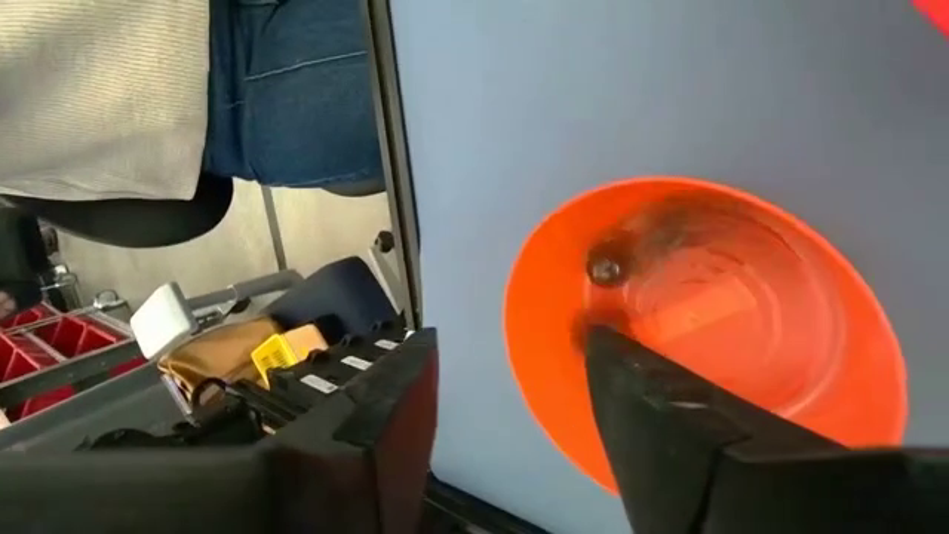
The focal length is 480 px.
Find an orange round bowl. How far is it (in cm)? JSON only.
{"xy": [739, 295], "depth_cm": 17.1}
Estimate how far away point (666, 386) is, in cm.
7.3
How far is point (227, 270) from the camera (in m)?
2.306
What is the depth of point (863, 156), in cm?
14.1
